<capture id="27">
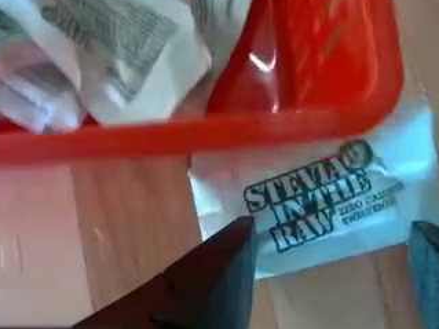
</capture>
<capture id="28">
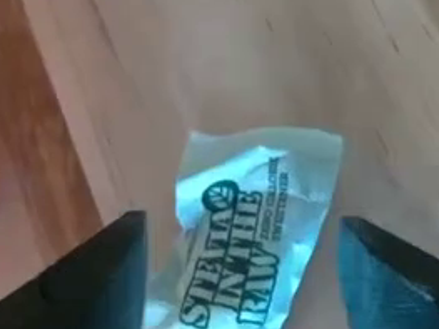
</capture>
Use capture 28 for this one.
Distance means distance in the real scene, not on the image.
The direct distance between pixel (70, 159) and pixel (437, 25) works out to 4 inches.
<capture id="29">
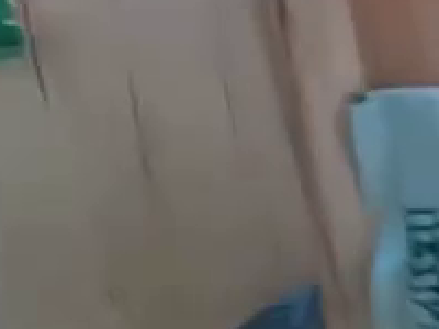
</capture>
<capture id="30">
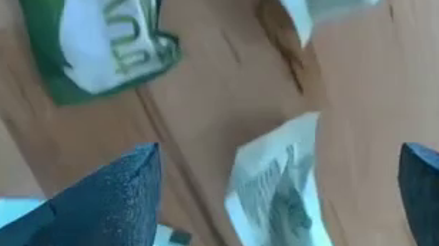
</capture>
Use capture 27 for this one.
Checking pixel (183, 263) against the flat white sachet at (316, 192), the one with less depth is pixel (183, 263).
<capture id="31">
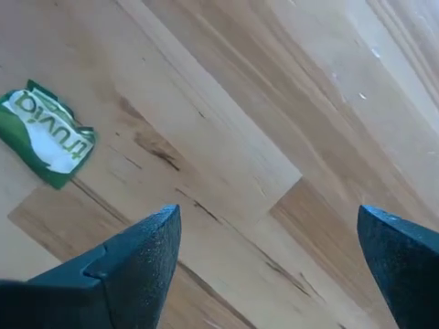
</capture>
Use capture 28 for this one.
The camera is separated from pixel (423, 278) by 3 inches.
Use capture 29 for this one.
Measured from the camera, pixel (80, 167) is 4 inches away.
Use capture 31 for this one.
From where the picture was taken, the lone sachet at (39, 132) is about 6 inches away.
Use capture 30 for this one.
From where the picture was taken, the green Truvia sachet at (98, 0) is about 5 inches away.
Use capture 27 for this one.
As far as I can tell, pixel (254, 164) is 4 inches from the camera.
